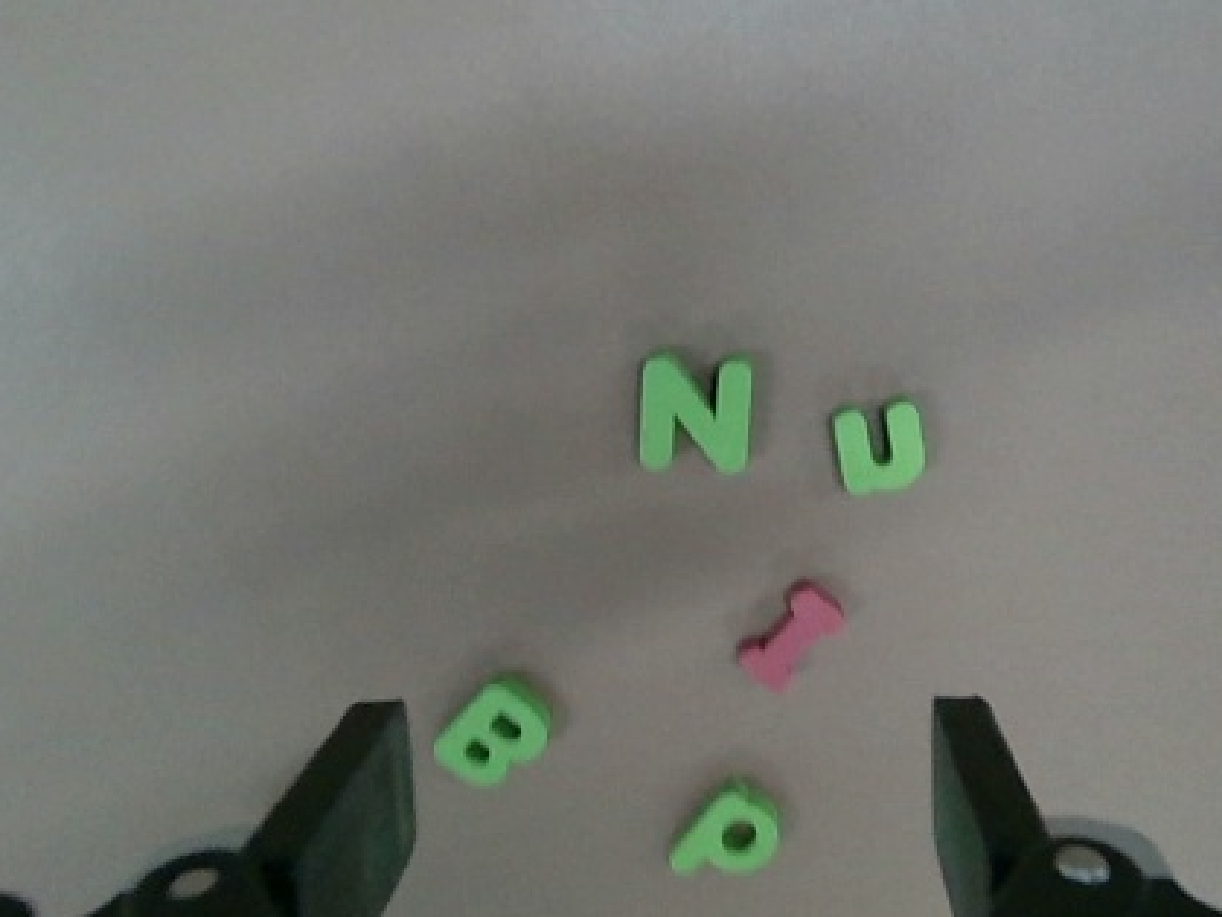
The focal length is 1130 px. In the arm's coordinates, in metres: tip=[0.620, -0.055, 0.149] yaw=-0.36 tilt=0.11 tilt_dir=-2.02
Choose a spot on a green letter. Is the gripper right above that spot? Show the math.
Green letter: pixel (717, 423)
Spot straight below the gripper: (704, 427)
Offset right in the image ~ 0.004 m
Offset up in the image ~ 0.001 m
Image right, in the arm's axes = (cos(yaw), sin(yaw)) = (cos(-0.36), sin(-0.36)) = (0.936, -0.352)
Image up, in the arm's axes = (-sin(yaw), cos(yaw)) = (0.352, 0.936)
Move = offset right * image right + offset up * image up = 0.004 * (0.936, -0.352) + 0.001 * (0.352, 0.936) = (0.004, 0.000) m
Target = tip + move = (0.620, -0.055) + (0.004, 0.000) = (0.624, -0.055) m
Distance to move = sqrt(0.004**2 + 0.000**2) = 0.004 m
Lined up (within 0.02 m)? 0.004 < 0.02, so yes
